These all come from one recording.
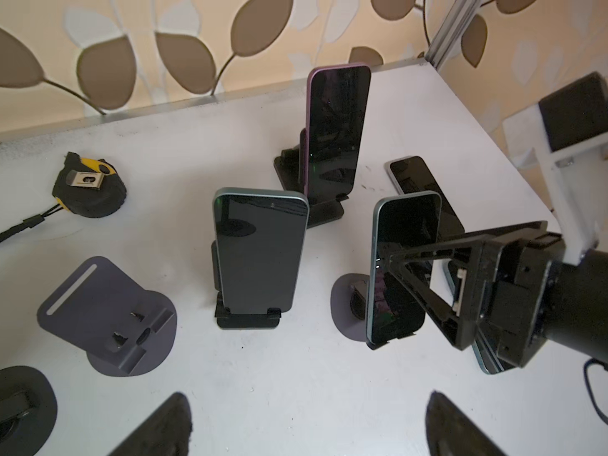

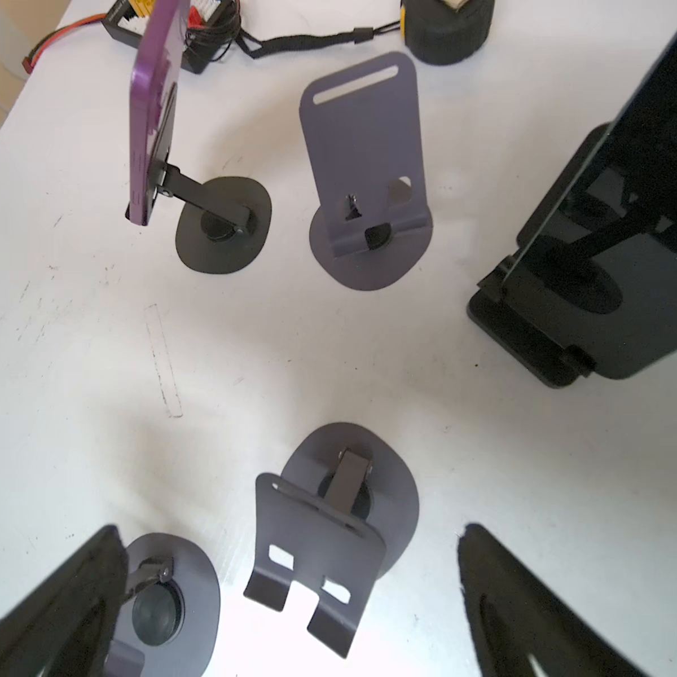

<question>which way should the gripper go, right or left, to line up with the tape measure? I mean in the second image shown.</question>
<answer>Right.</answer>
